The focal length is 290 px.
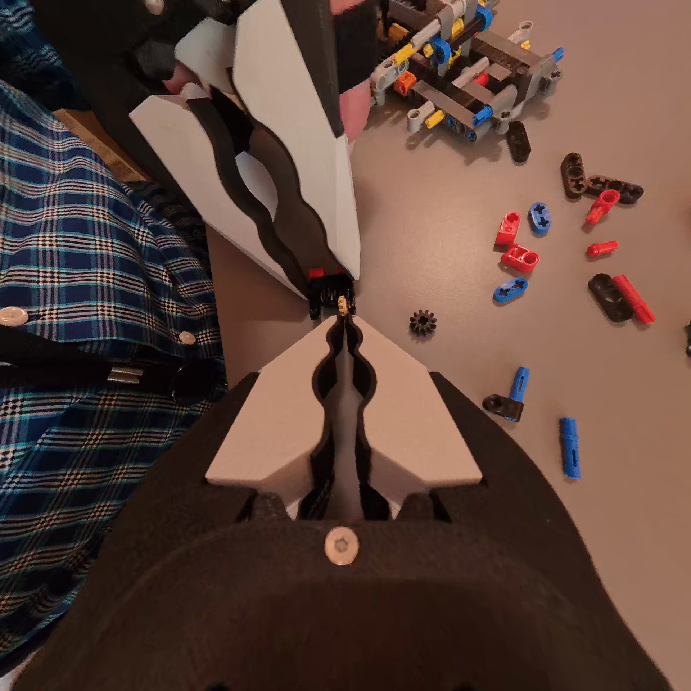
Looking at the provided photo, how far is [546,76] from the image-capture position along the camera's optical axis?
0.147 metres

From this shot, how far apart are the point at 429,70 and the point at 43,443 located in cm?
27.7

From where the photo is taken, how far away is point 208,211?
130 millimetres

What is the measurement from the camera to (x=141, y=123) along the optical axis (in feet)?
0.364

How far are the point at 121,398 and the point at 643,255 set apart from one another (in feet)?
0.877

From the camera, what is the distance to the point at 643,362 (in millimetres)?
124

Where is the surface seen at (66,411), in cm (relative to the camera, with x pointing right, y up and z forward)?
(-12.8, -3.0, 13.3)

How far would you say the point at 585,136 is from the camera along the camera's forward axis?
0.494 feet

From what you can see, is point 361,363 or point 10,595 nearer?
point 361,363

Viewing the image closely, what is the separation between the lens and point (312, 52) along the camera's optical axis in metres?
0.093

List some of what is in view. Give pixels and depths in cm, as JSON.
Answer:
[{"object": "partly built model", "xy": [467, 75], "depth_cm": 16.3}, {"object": "gear", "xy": [423, 321], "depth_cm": 14.9}]

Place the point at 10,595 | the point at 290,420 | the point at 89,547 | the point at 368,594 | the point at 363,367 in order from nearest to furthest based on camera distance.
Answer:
the point at 368,594 < the point at 290,420 < the point at 363,367 < the point at 10,595 < the point at 89,547

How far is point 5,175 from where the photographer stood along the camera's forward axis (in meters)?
0.152

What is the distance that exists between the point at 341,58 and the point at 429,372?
125 millimetres

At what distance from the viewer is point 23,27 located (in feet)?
0.599

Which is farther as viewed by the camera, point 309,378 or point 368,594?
point 309,378

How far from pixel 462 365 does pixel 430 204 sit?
0.306 ft

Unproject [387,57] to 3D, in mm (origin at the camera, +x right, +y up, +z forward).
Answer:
(24, 169, 170)
